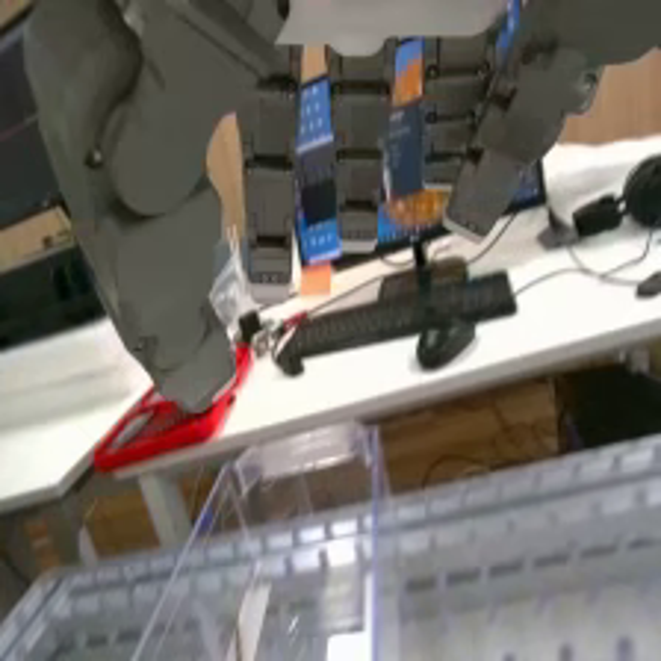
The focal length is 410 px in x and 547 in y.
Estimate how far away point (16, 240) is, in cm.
214.3
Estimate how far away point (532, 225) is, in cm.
103.4
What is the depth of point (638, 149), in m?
0.873
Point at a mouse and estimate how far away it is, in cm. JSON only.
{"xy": [438, 346], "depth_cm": 58.1}
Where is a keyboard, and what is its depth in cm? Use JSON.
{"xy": [488, 296], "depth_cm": 70.6}
